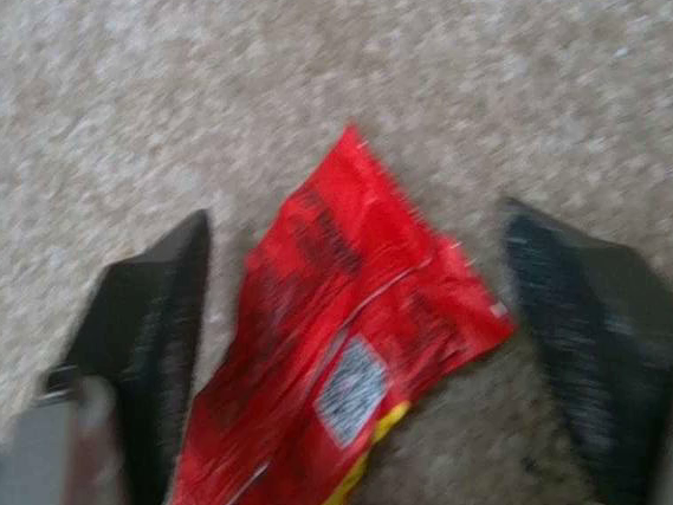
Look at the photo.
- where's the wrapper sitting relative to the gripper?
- It's lying on the speckled surface between the two gripper fingers.
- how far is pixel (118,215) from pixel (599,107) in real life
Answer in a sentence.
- My estimate is 0.121 meters.
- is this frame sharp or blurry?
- It's blurry, with soft edges and little fine detail.
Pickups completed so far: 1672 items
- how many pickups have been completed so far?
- 1672 items have been picked up so far.
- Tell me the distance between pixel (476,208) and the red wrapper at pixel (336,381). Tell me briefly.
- Around 0.045 meters, point to point.
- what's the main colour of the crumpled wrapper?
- Bright red
